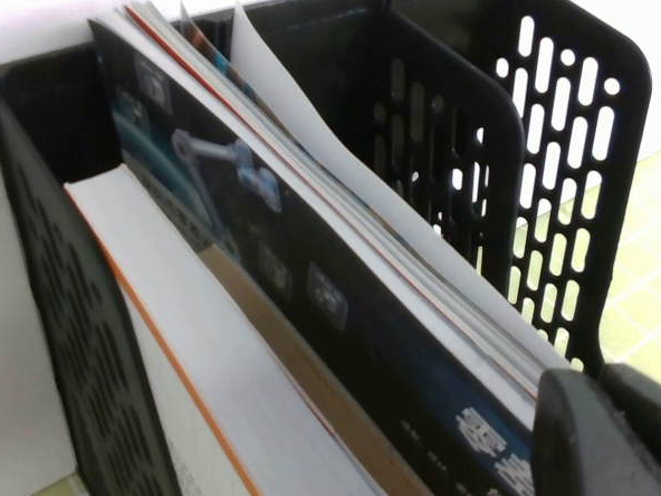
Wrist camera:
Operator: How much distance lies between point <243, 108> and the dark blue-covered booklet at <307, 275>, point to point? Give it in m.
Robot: That's roughly 0.05 metres.
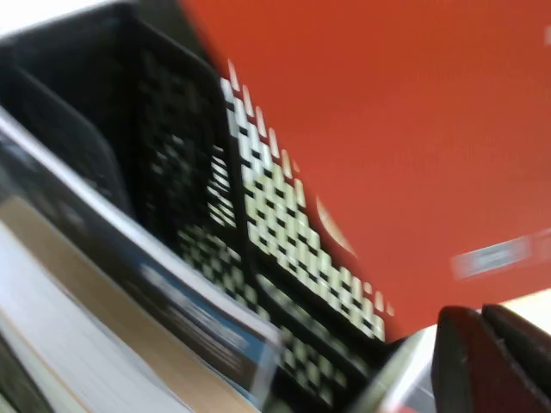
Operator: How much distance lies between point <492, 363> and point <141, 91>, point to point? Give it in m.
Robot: That's roughly 0.31 metres.
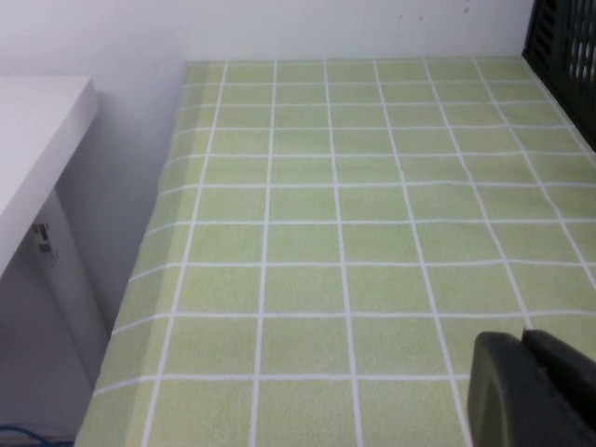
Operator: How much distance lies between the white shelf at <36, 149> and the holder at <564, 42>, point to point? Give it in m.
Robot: That's roughly 0.46 metres.
